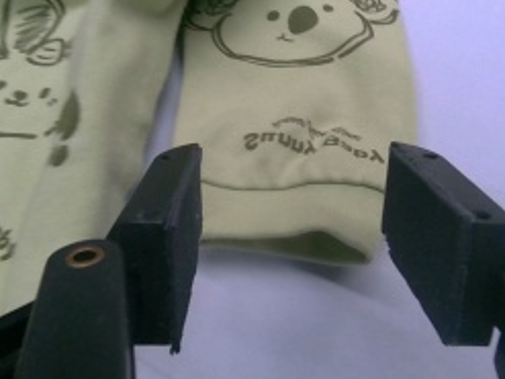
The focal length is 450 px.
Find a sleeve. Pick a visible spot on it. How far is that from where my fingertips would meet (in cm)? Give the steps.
Where the fingertips would meet: pixel (287, 178), depth ≈ 11.2 cm
Sleeve: pixel (301, 113), depth ≈ 16.1 cm
Forward = object depth - fingertip depth = 16.1 - 11.2 = 4.9 cm
Right of the fingertips ≈ 0.9 cm
Down from the fingertips ≈ -2.1 cm
Total distance = √(forward² + right² + down²) = √(4.9² + 0.9² + (-2.1)²) = 5.4 cm
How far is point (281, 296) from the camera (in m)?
0.133
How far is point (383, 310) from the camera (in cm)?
12.8
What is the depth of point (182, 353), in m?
0.126
